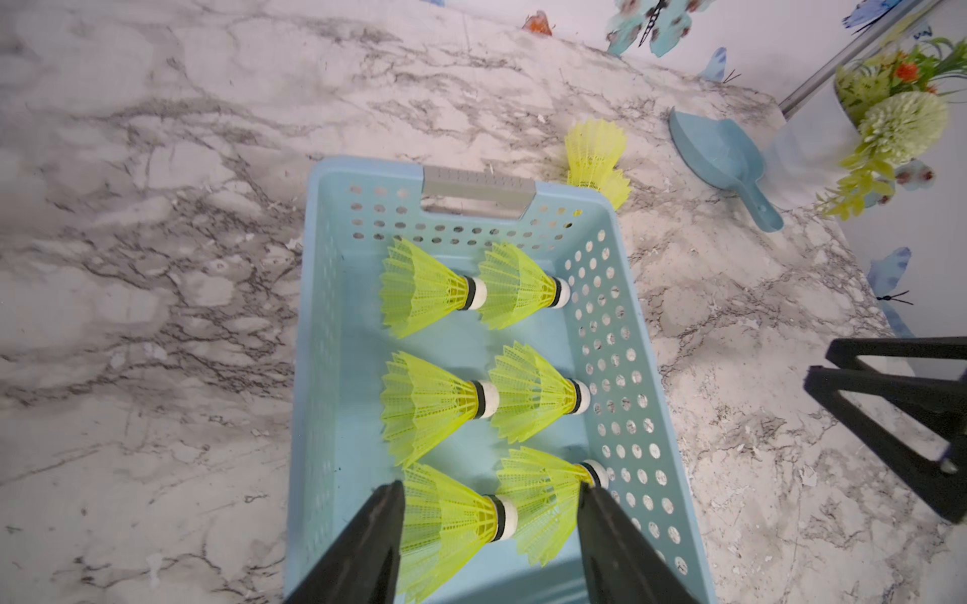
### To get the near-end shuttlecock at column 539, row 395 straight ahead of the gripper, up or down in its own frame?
The gripper should go down.

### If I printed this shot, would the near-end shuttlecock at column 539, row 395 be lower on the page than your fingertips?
No.

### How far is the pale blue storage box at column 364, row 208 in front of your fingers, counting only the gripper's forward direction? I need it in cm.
16.7 cm forward.

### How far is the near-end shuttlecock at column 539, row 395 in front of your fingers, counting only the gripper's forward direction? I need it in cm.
11.6 cm forward.

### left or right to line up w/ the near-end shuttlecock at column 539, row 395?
The answer is right.

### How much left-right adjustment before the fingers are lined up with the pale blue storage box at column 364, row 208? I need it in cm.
Estimate: 8.2 cm to the left.

